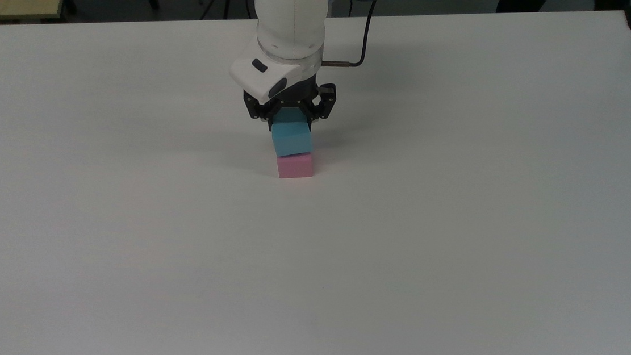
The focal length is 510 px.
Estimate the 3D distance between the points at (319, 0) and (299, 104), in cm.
21.8
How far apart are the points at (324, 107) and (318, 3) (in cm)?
23.4
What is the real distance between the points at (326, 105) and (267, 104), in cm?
9.8
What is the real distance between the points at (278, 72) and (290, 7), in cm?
9.9
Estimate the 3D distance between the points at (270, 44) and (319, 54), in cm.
6.8
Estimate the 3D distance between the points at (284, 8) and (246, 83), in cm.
11.9
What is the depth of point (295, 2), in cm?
55.2
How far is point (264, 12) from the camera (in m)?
0.579
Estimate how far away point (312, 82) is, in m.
0.717
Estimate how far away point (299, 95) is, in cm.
71.9
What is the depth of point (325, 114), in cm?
81.1
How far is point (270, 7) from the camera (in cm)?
56.4
